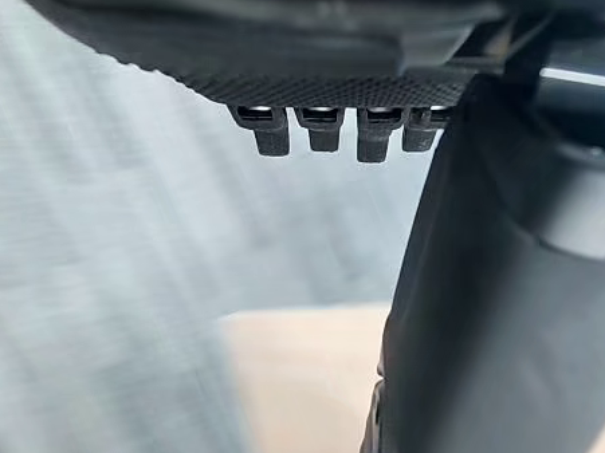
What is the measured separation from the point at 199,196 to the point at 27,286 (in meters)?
0.27

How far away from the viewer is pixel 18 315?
0.56 meters

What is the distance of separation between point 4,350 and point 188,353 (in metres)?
0.23

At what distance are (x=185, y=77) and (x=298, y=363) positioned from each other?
444mm

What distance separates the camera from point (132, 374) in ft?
2.02

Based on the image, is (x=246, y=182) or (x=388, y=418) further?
(x=246, y=182)

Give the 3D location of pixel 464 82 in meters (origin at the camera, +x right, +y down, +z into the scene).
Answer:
(0.024, -0.022, 0.058)

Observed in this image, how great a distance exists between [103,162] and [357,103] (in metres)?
0.64

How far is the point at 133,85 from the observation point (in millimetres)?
682

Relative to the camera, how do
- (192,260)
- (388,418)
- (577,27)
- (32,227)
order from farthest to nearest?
(192,260)
(32,227)
(388,418)
(577,27)

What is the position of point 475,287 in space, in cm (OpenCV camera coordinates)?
(2.2, 0.8, 4.9)

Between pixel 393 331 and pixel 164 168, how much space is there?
682 millimetres

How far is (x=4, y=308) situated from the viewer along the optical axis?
550mm

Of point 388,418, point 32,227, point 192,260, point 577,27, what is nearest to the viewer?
point 577,27

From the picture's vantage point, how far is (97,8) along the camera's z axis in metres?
0.05

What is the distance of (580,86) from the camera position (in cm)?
4.4

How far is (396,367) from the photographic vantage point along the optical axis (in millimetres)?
63

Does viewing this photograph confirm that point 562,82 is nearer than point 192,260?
Yes

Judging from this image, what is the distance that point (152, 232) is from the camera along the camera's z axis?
0.67 meters

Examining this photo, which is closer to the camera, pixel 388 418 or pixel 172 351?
pixel 388 418

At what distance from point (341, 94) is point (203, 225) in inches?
26.15

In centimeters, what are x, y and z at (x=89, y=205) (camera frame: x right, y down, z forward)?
(-30.7, -3.1, 62.0)

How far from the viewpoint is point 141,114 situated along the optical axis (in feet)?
2.24
